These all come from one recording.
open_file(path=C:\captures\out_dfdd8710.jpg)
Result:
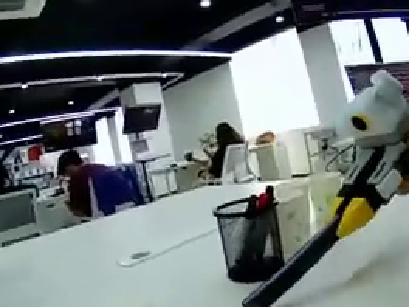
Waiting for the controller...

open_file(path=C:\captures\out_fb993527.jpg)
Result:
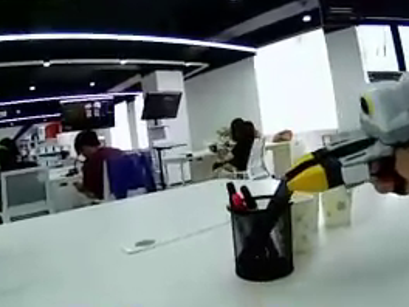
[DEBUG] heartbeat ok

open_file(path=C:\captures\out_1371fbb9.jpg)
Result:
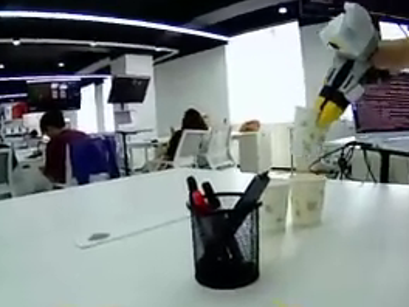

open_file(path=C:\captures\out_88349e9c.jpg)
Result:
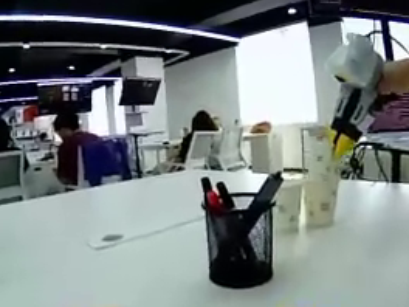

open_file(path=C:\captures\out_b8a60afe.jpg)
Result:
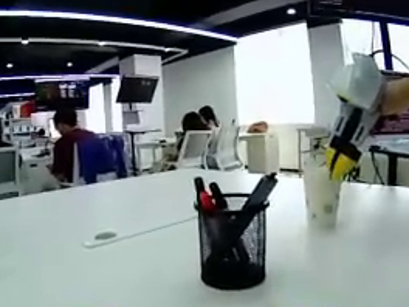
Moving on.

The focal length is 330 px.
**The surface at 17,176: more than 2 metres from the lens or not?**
yep

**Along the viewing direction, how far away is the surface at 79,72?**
5.84 metres

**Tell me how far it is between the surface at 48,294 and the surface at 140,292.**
0.12 metres

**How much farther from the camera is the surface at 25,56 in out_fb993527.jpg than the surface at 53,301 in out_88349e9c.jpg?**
4.29 metres

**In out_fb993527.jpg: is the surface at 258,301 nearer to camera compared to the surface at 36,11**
yep

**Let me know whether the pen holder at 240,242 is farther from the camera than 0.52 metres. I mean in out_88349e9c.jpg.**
nope

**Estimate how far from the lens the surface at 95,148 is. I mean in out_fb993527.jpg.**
2.73 metres

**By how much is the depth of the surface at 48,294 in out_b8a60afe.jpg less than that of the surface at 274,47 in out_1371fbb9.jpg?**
4.77 metres

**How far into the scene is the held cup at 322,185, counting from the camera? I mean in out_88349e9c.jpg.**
0.53 metres

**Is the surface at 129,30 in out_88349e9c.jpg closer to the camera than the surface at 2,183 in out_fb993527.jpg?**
nope

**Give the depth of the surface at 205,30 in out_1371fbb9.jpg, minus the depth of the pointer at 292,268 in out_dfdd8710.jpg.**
4.99 metres

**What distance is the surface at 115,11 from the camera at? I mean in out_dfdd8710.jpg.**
3.66 metres

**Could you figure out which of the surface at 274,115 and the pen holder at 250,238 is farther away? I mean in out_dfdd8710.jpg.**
the surface at 274,115

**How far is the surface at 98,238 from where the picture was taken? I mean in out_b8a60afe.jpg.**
0.55 metres

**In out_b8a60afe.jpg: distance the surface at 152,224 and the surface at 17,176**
2.35 metres

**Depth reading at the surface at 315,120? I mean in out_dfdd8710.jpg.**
4.95 metres

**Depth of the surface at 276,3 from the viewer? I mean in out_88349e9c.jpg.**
4.33 metres

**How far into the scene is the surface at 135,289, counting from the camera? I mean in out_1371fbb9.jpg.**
0.36 metres

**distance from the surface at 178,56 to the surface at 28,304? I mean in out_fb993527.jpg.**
5.53 metres

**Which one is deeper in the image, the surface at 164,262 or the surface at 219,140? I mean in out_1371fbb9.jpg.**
the surface at 219,140

